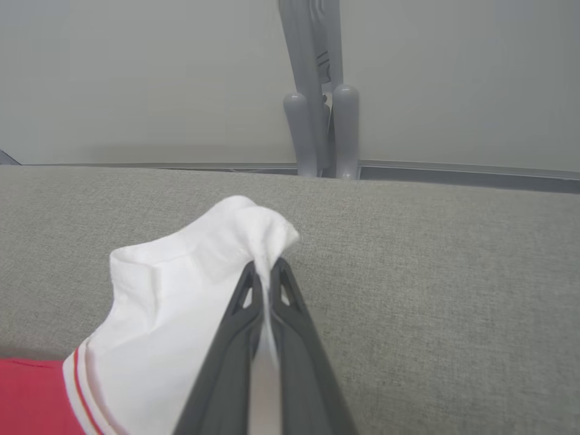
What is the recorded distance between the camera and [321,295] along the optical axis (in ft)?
0.66

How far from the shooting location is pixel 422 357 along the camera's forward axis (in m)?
0.17

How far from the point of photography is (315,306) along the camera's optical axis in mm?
196

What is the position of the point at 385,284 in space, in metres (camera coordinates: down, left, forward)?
(0.044, -0.062, 0.200)

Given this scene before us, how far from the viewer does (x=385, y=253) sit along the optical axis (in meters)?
0.21

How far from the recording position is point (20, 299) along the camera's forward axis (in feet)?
0.77

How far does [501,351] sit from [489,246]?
65 mm

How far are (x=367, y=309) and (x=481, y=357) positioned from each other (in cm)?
6.4

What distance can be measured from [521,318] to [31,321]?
1.141 ft

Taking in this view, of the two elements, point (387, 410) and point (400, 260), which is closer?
point (387, 410)

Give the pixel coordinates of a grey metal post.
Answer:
[315,92]

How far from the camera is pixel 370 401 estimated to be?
0.533 ft

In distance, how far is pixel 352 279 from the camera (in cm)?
20.5

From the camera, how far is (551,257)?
0.646 ft

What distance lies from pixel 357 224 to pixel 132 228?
19.8cm

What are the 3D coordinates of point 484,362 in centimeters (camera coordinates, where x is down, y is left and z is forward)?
(7.8, -10.5, 16.8)

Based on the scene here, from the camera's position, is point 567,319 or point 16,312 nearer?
point 567,319
